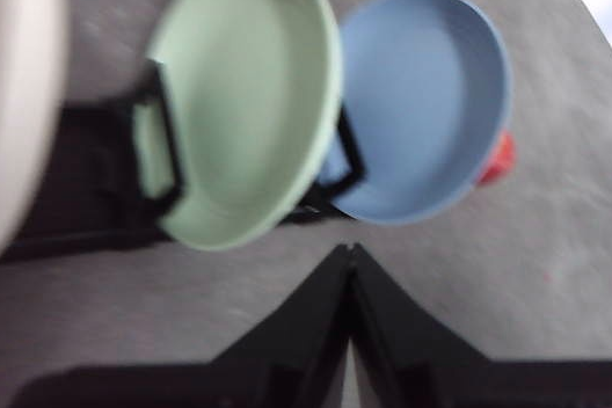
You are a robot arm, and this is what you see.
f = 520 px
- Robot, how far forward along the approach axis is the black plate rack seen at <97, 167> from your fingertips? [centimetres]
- The black plate rack seen at <97, 167>: 25.0 cm.
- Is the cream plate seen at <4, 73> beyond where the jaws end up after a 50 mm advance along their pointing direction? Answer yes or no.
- yes
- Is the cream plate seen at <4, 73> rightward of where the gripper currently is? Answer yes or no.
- no
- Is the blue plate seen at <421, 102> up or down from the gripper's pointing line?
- In the gripper's own frame, pointing straight at the blue plate seen at <421, 102> requires the gripper to move down.
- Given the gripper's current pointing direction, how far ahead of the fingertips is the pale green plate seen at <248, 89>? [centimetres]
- The pale green plate seen at <248, 89>: 24.9 cm.
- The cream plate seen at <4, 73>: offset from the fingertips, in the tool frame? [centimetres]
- In the tool frame, the offset from the fingertips to the cream plate seen at <4, 73> is 12.7 cm to the left, 3.1 cm up and 8.7 cm forward.
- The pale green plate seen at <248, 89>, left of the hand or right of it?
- Confirmed: left.
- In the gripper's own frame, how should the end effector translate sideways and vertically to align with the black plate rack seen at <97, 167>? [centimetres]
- Shift 18.2 cm to the left and 7.1 cm down.
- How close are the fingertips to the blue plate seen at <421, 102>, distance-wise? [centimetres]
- About 34.1 cm.
